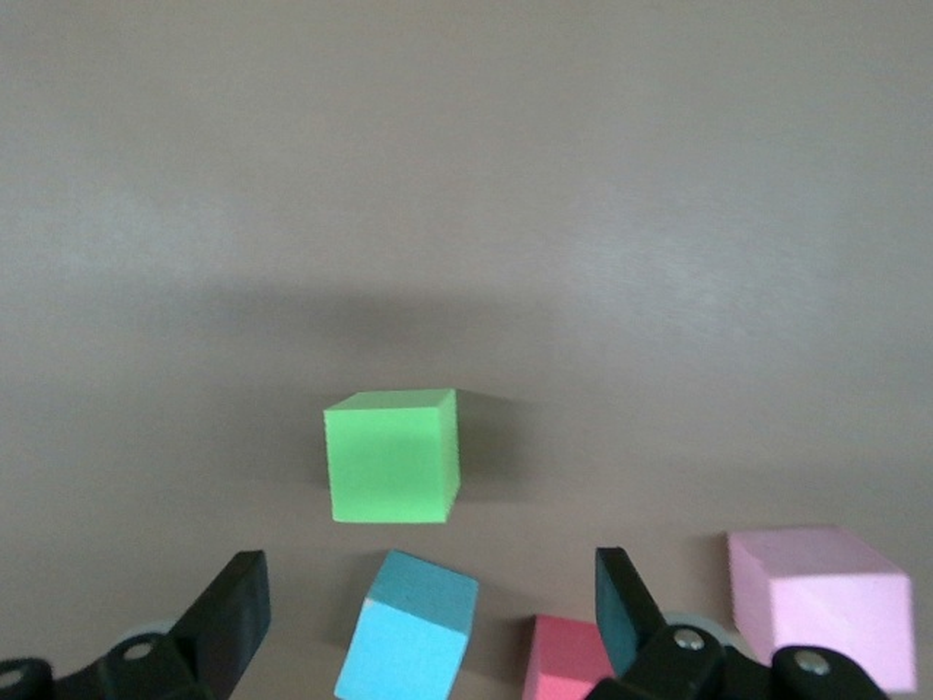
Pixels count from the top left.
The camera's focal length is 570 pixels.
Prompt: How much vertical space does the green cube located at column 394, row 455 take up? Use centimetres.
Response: around 6.1 cm

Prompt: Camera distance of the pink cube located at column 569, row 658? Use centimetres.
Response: around 30.9 cm

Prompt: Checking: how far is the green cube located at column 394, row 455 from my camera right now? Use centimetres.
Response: around 28.5 cm

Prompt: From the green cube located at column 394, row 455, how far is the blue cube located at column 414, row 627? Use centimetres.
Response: around 9.5 cm

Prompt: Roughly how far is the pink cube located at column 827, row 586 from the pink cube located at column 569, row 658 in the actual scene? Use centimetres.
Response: around 13.6 cm

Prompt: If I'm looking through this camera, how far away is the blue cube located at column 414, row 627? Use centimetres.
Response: around 29.7 cm

